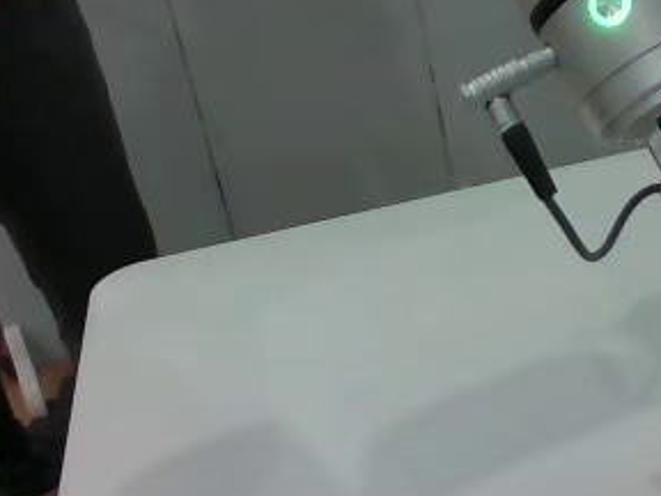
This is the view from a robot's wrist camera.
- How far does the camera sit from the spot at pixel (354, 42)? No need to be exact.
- ~85 in.
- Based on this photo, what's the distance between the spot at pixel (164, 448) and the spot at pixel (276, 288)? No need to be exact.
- ~5 in.
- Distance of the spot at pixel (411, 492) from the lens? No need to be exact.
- ~21 in.
